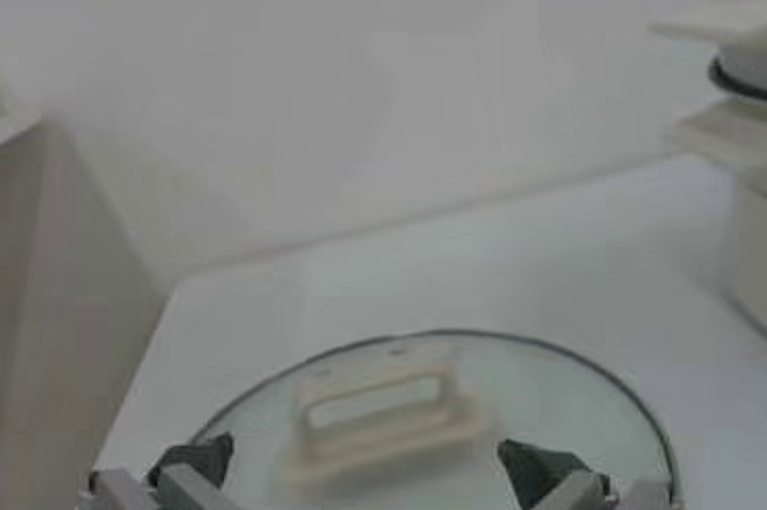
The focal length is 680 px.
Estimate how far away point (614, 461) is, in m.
0.342
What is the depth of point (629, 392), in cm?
37.8
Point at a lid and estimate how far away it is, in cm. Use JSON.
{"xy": [370, 432], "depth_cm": 35.0}
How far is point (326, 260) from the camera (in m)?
0.660
